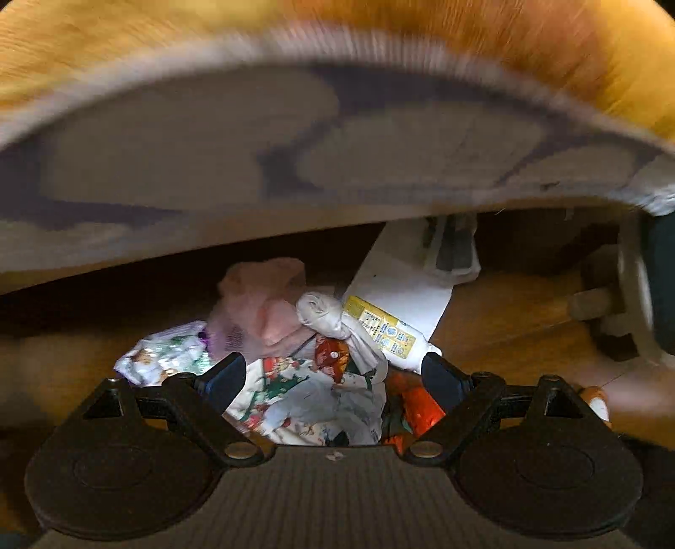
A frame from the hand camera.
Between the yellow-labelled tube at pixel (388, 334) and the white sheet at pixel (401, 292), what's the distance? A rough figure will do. 7 centimeters
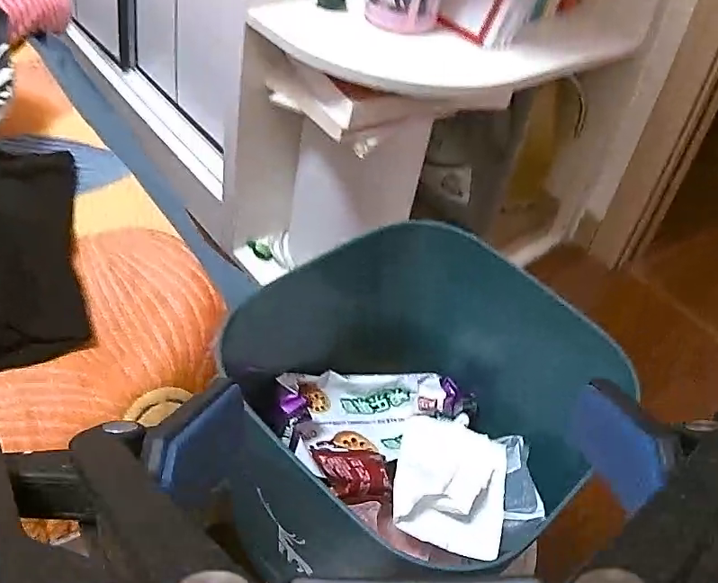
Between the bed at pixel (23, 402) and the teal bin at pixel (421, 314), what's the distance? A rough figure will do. 31 centimeters
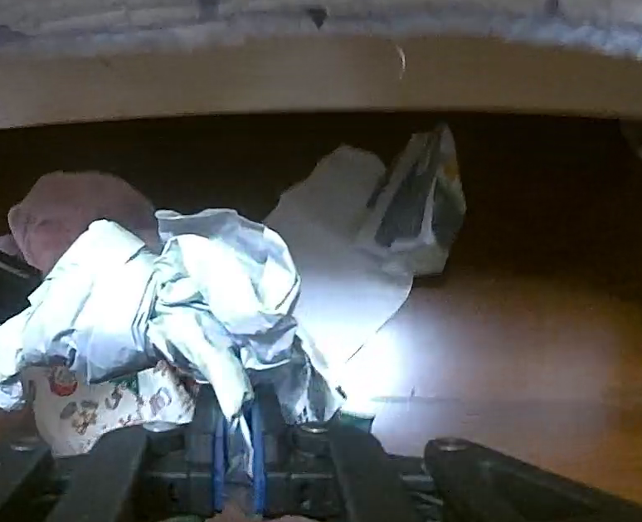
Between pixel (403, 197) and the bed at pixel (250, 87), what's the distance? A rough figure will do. 17 centimeters
